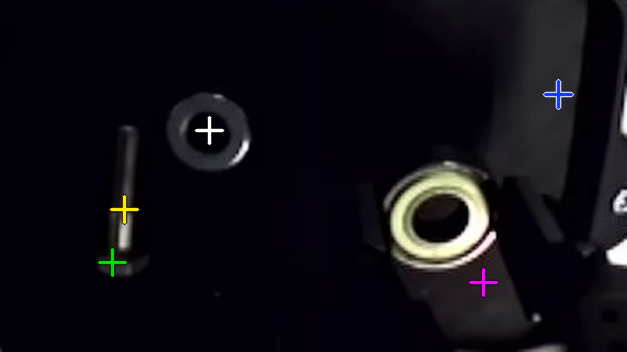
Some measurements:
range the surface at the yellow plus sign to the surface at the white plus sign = 35 millimeters
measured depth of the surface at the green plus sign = 194 millimeters
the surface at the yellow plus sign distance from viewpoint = 192 millimeters
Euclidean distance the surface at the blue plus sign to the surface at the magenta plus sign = 69 millimeters
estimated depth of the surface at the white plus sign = 189 millimeters
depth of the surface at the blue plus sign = 186 millimeters
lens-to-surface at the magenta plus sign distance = 220 millimeters
